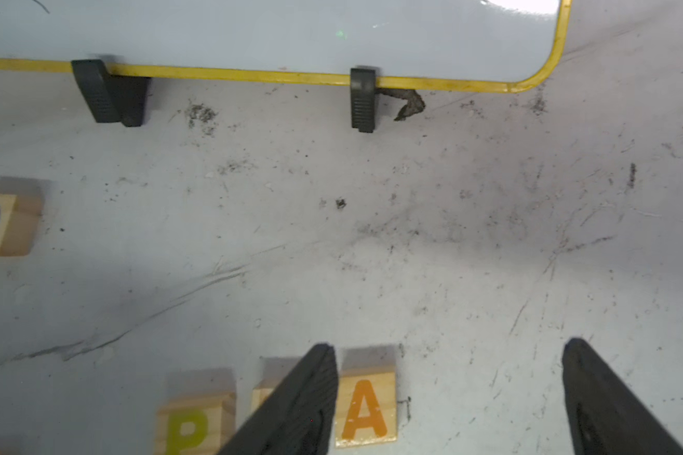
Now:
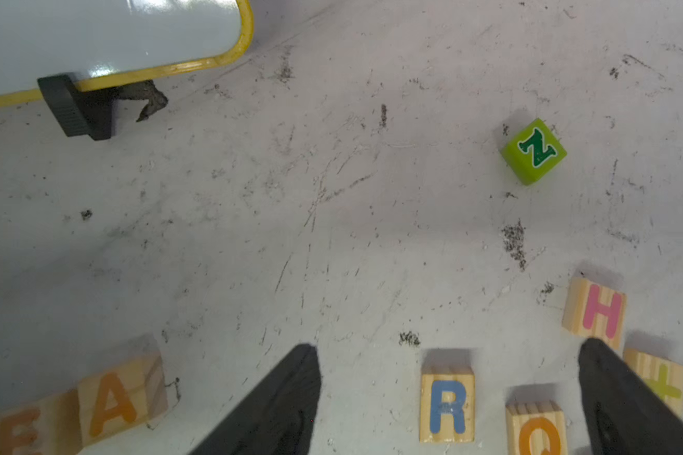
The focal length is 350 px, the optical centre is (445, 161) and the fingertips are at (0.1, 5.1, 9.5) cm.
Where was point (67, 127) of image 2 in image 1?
[355, 118]
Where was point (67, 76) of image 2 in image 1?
[374, 71]
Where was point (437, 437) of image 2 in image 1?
out of view
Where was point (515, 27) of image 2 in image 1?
out of view
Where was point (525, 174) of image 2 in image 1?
out of view
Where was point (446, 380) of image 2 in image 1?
out of view
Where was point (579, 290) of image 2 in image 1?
out of view
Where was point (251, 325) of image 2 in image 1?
[483, 363]
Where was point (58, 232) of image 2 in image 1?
[314, 214]
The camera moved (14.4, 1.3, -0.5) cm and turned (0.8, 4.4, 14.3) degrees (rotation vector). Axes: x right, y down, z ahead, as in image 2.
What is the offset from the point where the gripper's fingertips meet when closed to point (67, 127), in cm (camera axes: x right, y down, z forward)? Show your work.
Match in image 1: (355, 118)
Lens distortion: small
Corrected for the turn = (355, 118) rotated by (-0.8, -4.4, -14.3) degrees = (319, 149)
Parallax in x = 319 - 67 = 252 px
Pixels from centre = 319 - 445 = -126 px
Depth = (focal length × move right - pixels from centre × move ahead) / parallax = (350 × 14.4 - (-126) × (-0.5)) / 252 = (5040 - 63) / 252 = 4977 / 252 = 19.8 cm
Right of the camera ≈ -21.5 cm
Down from the camera ≈ -1.8 cm
Offset = (right, down, depth) - fingertips = (-21.5, -1.8, 19.8) - (0.1, 5.1, 9.5) = (-21.6, -6.9, 10.3) cm
Would the fingertips close on that exact spot? no
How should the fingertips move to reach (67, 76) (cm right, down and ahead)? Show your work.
Match in image 1: (374, 71)
Lens distortion: small
Corrected for the turn = (374, 71) rotated by (-0.8, -4.4, -14.3) degrees = (326, 98)
Parallax in x = 326 - 67 = 259 px
Pixels from centre = 326 - 445 = -119 px
Depth = (focal length × move right - pixels from centre × move ahead) / parallax = (350 × 14.4 - (-119) × (-0.5)) / 259 = (5040 - 59.5) / 259 = 4980.5 / 259 = 19.2 cm
Right of the camera ≈ -20.9 cm
Down from the camera ≈ -4.4 cm
Offset = (right, down, depth) - fingertips = (-20.9, -4.4, 19.2) - (0.1, 5.1, 9.5) = (-21.0, -9.5, 9.7) cm
Would the fingertips close on that exact spot? no
